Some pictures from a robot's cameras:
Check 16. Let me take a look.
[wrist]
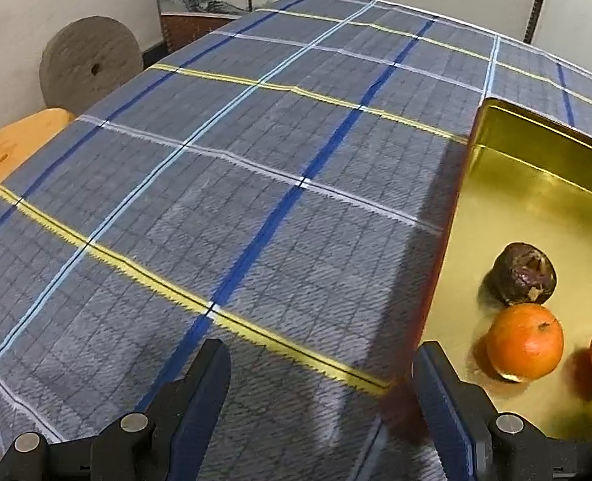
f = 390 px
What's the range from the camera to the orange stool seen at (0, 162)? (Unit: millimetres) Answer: It's about 566 mm away.
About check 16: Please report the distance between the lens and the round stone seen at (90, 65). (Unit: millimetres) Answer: It's about 1235 mm away.
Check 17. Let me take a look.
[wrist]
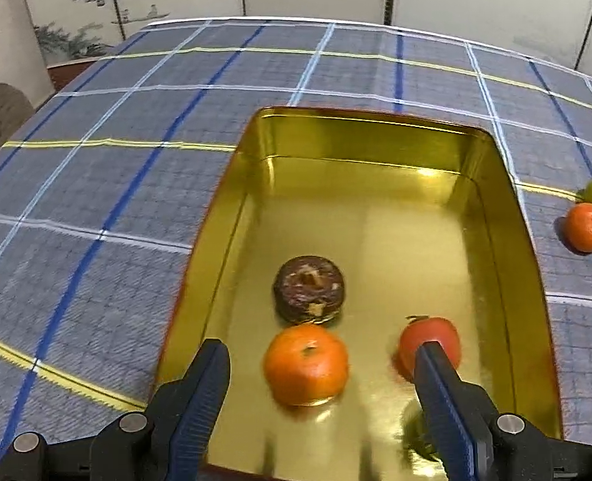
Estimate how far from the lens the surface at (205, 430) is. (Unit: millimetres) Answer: Somewhere near 86 mm.
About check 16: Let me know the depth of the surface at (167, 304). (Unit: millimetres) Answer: Somewhere near 201 mm.
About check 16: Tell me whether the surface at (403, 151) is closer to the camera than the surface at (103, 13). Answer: yes
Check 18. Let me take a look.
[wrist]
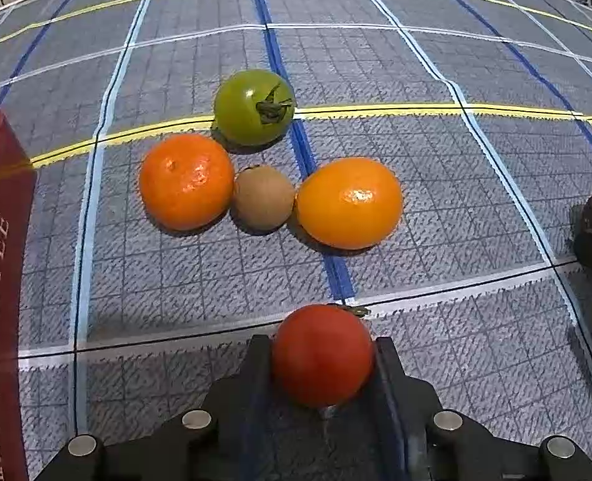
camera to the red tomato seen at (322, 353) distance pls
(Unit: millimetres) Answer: Depth: 100 mm.
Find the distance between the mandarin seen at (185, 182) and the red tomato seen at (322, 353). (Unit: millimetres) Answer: Around 77 mm.
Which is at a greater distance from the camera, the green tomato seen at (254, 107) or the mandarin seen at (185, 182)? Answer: It would be the green tomato.
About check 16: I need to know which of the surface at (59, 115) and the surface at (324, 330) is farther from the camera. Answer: the surface at (59, 115)
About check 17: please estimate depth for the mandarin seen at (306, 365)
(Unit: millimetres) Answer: Looks like 164 mm.
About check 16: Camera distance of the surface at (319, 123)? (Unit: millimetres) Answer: 303 mm.
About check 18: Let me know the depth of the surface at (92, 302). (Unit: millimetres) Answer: Maybe 134 mm.
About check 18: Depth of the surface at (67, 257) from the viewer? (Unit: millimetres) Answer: About 144 mm from the camera.
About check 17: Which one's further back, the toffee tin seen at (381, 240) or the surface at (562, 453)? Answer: It would be the toffee tin seen at (381, 240).
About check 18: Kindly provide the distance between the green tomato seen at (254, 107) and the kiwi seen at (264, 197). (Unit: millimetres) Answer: Approximately 46 mm.
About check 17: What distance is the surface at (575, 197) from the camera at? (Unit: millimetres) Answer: Roughly 271 mm.
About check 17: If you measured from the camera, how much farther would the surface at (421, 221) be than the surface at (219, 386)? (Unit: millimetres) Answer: Around 158 mm deeper.
